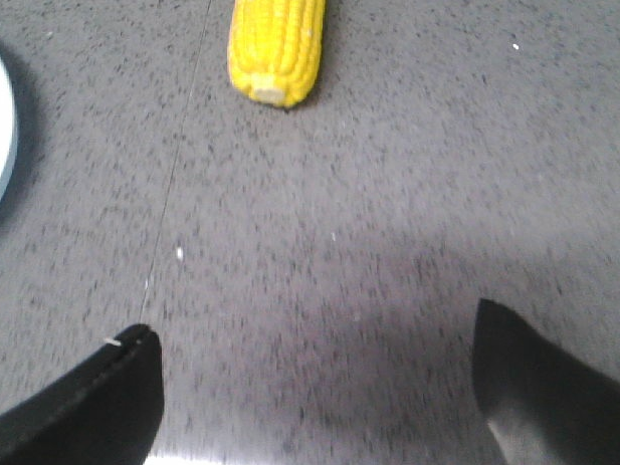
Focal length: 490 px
Query: The spot at (75, 252) — depth?
(a) 11.8 cm (b) 26.8 cm (c) 40.4 cm (d) 17.8 cm
Result: b
Query: how far between the spot at (89, 226) and the spot at (474, 287)
(a) 21.0 cm (b) 36.9 cm
Result: a
Query: Less than 15 cm from the camera: is that where the spot at (87, 112) is?
(a) No (b) Yes
Result: a
Query: Could you estimate how far the spot at (281, 219) is from the camera?
(a) 43.1 cm (b) 27.4 cm
Result: b
Query: Need to know the nearer one: the spot at (474, 287) or the spot at (60, 437).
(a) the spot at (474, 287) (b) the spot at (60, 437)
Result: b
Query: How far is the spot at (281, 219) to the spot at (75, 252)?
(a) 40.9 cm (b) 78.4 cm (c) 11.2 cm (d) 21.4 cm
Result: c
Query: The spot at (272, 306) closer than 17 cm to the lens?
(a) Yes (b) No
Result: b
